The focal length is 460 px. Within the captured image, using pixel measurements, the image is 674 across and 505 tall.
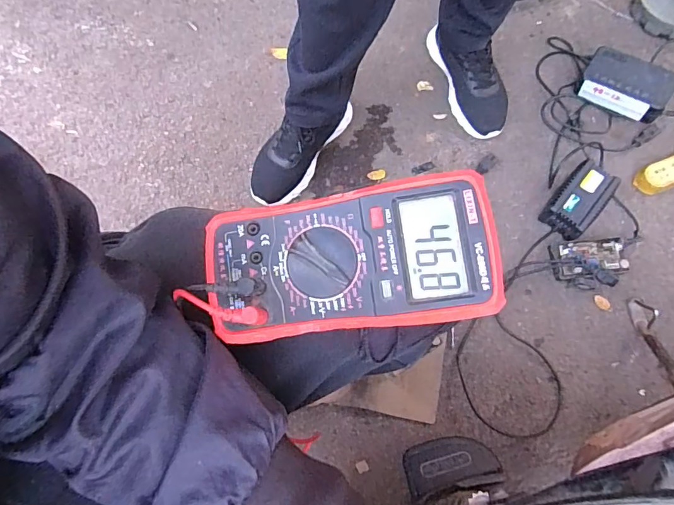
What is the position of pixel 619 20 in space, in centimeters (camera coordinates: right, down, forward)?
(62.2, -51.2, 100.3)

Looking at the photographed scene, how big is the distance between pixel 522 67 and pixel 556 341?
22.81 inches

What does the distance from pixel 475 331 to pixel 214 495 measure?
663 millimetres

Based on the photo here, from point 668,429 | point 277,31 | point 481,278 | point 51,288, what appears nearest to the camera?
point 51,288

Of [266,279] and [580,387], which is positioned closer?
[266,279]

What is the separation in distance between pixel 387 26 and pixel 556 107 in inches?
15.85

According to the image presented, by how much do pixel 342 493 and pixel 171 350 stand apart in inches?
5.35

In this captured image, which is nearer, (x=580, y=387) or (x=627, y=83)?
(x=580, y=387)

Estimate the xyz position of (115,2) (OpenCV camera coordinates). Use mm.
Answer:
(-500, -564, 1026)

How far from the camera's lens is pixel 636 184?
35.01 inches

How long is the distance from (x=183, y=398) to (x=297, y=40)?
0.634m

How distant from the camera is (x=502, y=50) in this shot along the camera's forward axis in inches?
38.68

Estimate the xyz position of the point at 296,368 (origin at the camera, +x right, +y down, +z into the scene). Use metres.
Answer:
(-0.030, 0.085, 0.335)

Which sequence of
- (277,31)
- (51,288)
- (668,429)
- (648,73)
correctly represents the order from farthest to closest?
(277,31), (648,73), (668,429), (51,288)

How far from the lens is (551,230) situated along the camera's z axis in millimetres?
854

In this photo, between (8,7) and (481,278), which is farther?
(8,7)

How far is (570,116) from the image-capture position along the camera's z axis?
0.926m

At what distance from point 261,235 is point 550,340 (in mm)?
696

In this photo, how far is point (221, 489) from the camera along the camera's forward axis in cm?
24.7

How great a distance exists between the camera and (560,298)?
840 millimetres

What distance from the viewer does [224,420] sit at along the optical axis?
25.9 centimetres

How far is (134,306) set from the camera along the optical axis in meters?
0.256

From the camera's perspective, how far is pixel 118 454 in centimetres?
25.4
